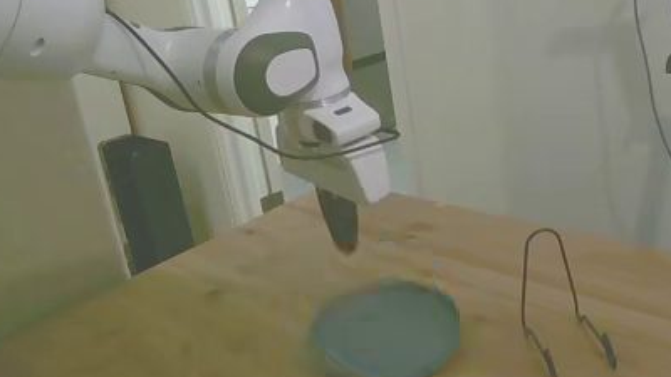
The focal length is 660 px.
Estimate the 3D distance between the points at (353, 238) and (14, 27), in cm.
49.0
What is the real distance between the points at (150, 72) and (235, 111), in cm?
10.1
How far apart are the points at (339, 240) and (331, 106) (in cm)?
19.5
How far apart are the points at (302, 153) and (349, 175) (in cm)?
10.1
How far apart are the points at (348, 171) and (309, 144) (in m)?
0.063
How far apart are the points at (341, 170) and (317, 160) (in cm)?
5.0
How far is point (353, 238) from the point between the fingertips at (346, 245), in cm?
1.7
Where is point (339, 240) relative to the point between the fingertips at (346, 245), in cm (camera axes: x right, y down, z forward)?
-0.7, -1.0, -1.4
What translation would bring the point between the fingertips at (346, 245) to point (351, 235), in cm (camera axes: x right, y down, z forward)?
0.8, -1.6, -1.3
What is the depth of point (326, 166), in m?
0.796
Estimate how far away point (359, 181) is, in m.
0.741
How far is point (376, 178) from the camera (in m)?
0.751
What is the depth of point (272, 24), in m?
0.693
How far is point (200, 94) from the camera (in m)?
0.693
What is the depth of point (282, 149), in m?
0.872
